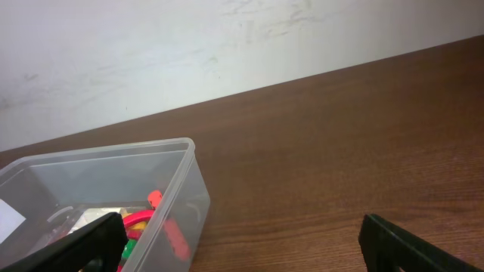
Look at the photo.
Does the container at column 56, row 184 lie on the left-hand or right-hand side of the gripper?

Confirmed: left.

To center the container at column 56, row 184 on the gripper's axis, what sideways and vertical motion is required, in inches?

You'd move 11.7 inches to the left and 6.4 inches down.

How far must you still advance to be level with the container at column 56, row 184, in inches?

9.8 inches in the pointing direction.

